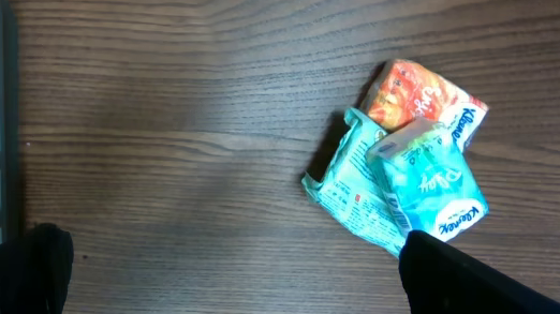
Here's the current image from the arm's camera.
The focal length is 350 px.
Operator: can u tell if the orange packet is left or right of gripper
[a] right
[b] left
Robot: [a] right
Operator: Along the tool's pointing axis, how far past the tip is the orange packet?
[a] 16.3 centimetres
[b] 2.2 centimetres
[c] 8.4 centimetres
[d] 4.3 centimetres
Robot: [a] 16.3 centimetres
